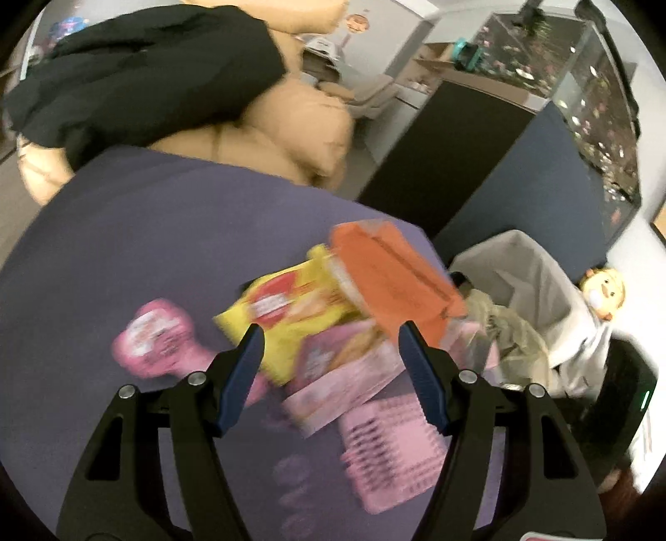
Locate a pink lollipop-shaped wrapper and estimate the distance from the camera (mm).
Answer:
(154, 341), 123 mm

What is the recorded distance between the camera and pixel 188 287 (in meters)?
0.176

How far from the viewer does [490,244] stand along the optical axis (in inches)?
20.25

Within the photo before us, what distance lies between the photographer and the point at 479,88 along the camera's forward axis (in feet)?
1.485

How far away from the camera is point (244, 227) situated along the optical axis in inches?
9.80

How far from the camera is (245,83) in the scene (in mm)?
400

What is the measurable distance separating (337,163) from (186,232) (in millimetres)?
315

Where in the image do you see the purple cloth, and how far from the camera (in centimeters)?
(137, 233), 18.1 centimeters

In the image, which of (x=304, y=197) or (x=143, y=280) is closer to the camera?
(x=143, y=280)

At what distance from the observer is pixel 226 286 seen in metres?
0.194

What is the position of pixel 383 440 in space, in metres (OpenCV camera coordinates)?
(0.032, 0.103, 0.124)

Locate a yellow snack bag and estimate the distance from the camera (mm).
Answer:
(291, 312), 191 mm

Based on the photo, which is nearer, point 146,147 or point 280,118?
point 146,147

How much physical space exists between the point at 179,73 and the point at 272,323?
0.442 meters

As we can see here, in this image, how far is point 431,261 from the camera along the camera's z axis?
0.375 m

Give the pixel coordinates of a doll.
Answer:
[603,291]

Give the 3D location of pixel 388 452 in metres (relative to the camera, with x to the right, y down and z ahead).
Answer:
(0.035, 0.109, 0.118)

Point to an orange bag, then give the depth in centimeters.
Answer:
(391, 279), 22.4 centimeters

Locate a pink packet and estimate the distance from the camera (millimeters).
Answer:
(345, 370), 162 millimeters

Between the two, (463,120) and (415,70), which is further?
(415,70)

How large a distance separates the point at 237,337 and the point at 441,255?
0.510 meters

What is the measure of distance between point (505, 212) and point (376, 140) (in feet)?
8.491

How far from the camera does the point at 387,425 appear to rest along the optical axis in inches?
5.22
